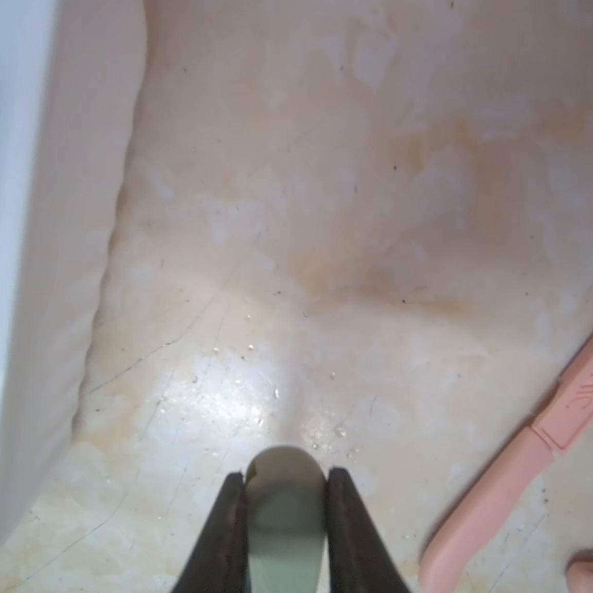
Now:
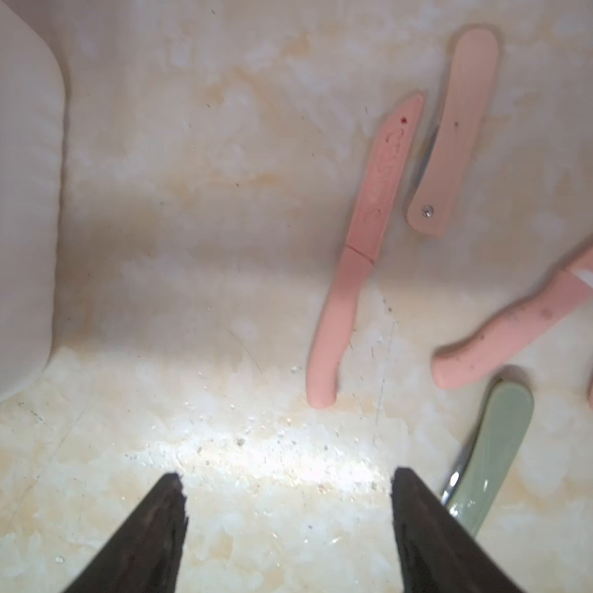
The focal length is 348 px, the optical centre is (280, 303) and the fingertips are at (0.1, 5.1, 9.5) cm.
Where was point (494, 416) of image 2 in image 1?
out of view
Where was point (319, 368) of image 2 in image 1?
[446, 554]
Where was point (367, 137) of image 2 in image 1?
out of view
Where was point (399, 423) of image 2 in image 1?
out of view
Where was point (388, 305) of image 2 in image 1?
[546, 495]
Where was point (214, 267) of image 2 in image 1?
[337, 398]
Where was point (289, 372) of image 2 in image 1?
[399, 537]
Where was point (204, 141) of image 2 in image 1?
[372, 222]
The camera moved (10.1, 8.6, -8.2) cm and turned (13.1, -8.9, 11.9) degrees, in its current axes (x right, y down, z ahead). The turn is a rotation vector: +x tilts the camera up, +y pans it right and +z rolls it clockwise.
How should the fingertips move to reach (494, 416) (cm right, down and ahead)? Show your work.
Match in image 1: out of view, so can't triangulate
Depth by eye ≈ 19.1 cm
Right of the camera ≈ 11.8 cm
Down from the camera ≈ 5.8 cm
From the fingertips = (right, down, depth) − fingertips = (11.8, 5.8, 19.1) − (0.1, 5.1, 9.5) = (11.7, 0.7, 9.6) cm
Would the fingertips close on that exact spot? no
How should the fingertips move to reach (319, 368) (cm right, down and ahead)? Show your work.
Match in image 1: (446, 554)
Lens distortion: small
With the camera's turn undone = (446, 554) rotated by (-13.1, 8.9, -11.9) degrees = (649, 681)
Shift in x = 649 − 319 = 330 px
Pixels from centre = 649 − 280 = 369 px
Depth = (focal length × move right − pixels from centre × move ahead) ÷ shift = (348 × 10.1 − 369 × (-8.2)) ÷ 330 = (3514.8 − (-3025.8)) ÷ 330 = 6540.6 ÷ 330 = 19.8 cm
Right of the camera ≈ 2.2 cm
Down from the camera ≈ 3.4 cm
From the fingertips = (right, down, depth) − fingertips = (2.2, 3.4, 19.8) − (0.1, 5.1, 9.5) = (2.1, -1.7, 10.3) cm
Would the fingertips close on that exact spot? no
